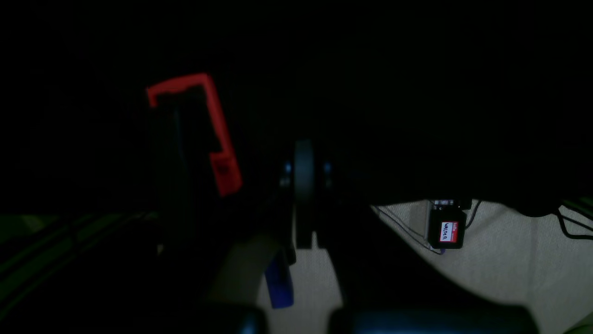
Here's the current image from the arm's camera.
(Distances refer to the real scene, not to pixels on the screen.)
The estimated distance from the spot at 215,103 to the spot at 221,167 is three centimetres.
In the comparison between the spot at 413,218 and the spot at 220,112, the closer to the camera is the spot at 220,112.
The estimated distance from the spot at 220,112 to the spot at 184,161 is three centimetres.
